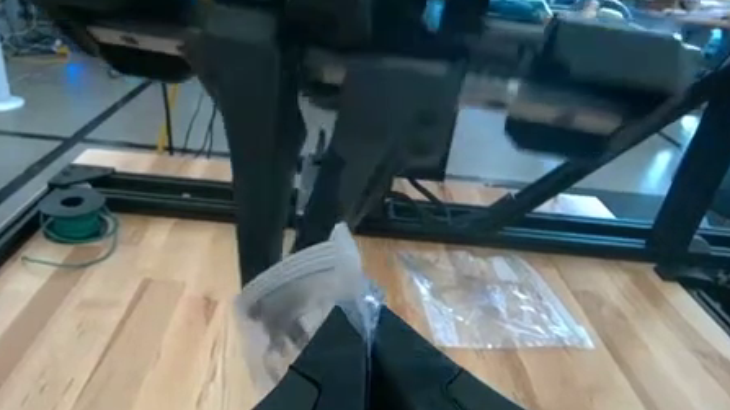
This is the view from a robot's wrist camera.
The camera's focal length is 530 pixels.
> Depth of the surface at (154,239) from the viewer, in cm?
~55.9 cm
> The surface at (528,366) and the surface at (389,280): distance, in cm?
~15.9 cm
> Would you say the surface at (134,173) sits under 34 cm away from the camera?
No
